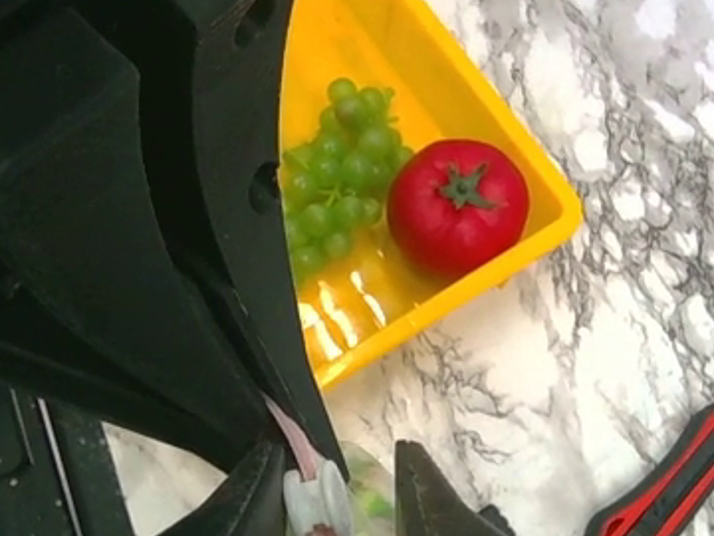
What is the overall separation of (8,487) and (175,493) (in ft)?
0.306

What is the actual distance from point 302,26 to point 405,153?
5.23 inches

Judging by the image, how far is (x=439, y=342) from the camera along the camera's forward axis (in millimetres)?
474

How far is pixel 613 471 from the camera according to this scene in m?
0.449

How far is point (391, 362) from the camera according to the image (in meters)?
0.468

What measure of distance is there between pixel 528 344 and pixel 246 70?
394mm

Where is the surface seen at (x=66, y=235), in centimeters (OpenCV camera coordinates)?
(-3.4, -0.4, 9.3)

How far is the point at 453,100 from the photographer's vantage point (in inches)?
19.25

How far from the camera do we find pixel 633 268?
0.499 m

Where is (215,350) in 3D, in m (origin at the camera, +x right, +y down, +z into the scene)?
(-0.024, 0.014, 0.129)

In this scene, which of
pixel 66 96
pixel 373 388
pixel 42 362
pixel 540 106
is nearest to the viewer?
pixel 66 96

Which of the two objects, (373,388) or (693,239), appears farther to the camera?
(693,239)

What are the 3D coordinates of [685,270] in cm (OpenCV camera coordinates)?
(21.2, 0.2, 50.0)

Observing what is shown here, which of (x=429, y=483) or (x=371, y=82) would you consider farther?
(x=371, y=82)

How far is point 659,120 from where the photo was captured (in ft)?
1.777

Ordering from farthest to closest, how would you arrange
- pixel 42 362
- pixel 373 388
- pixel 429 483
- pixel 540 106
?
pixel 540 106, pixel 373 388, pixel 42 362, pixel 429 483

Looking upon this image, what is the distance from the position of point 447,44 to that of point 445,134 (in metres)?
0.059

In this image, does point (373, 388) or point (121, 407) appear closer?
point (121, 407)

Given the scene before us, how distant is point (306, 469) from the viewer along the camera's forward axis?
0.146m

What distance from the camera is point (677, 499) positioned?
16.88 inches

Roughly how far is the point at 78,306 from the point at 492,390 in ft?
1.270

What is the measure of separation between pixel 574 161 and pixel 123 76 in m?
0.473

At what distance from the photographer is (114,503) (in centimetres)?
43.3
